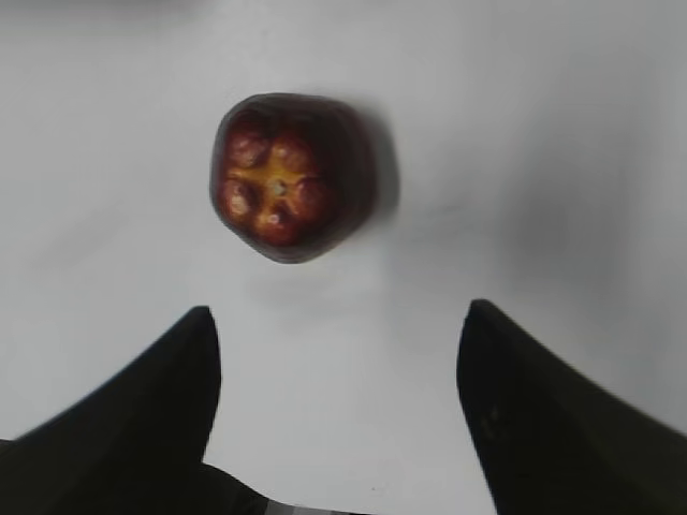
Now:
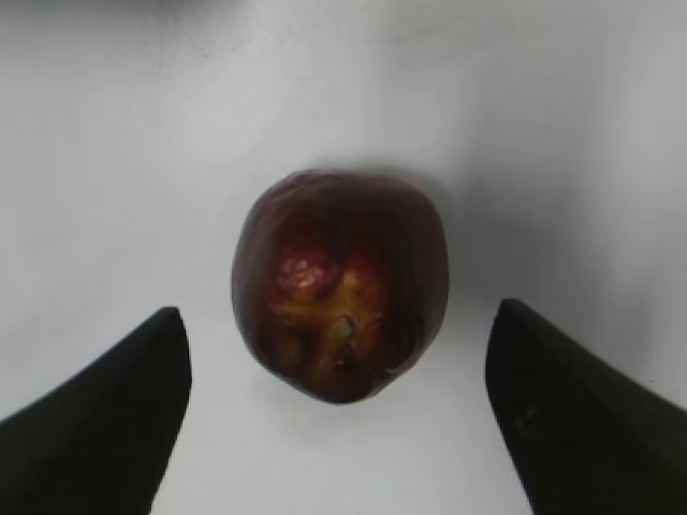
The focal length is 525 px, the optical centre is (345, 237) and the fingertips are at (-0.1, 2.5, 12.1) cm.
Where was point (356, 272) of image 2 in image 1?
[281, 144]
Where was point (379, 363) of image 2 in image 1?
[306, 213]
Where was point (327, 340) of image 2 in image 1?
[267, 197]
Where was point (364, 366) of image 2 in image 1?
[295, 216]
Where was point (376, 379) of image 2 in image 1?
[305, 227]
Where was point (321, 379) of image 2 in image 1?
[264, 226]
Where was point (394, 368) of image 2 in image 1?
[321, 225]
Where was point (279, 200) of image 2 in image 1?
[236, 107]
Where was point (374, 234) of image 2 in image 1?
[296, 121]
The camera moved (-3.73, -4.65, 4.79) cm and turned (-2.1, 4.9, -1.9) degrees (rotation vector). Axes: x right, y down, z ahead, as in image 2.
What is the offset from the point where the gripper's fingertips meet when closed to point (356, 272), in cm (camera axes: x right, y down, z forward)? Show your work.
In image 1: (281, 144)
Lens distortion: small
With the camera's turn undone = (281, 144) rotated by (2.1, -4.9, 1.9) degrees = (238, 120)
Shift in y = 120 - 272 = -152 px
Pixels from centre = 120 - 237 = -117 px
Depth = (focal length · move down - pixels from centre · move ahead) / shift = (525 · (-4.65) - (-117) · 4.79) / (-152) = (-2441.25 - (-560.43)) / (-152) = -1880.82 / (-152) = 12.4 cm
Right of the camera = (x - centre x) · depth / focal length = (356 - 345) · 12.4 / 525 = 0.3 cm
Down from the camera = (y - centre y) · depth / focal length = (272 - 237) · 12.4 / 525 = 0.8 cm
Offset = (right, down, depth) - fingertips = (0.3, 0.8, 12.4) - (-0.1, 2.5, 12.1) = (0.4, -1.7, 0.3) cm
Between the fingers? maybe
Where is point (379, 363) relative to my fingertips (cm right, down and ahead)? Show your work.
In image 1: (306, 213)
Lens distortion: small
With the camera's turn undone = (306, 213) rotated by (2.1, -4.9, 1.9) degrees = (261, 191)
Shift in y = 191 - 363 = -172 px
Pixels from centre = 191 - 237 = -46 px
Depth = (focal length · move down - pixels from centre · move ahead) / shift = (525 · (-4.65) - (-46) · 4.79) / (-172) = (-2441.25 - (-220.34)) / (-172) = -2220.91 / (-172) = 12.9 cm
Right of the camera = (x - centre x) · depth / focal length = (379 - 345) · 12.9 / 525 = 0.8 cm
Down from the camera = (y - centre y) · depth / focal length = (363 - 237) · 12.9 / 525 = 3.1 cm
Offset = (right, down, depth) - fingertips = (0.8, 3.1, 12.9) - (-0.1, 2.5, 12.1) = (0.9, 0.6, 0.8) cm
Between the fingers? yes
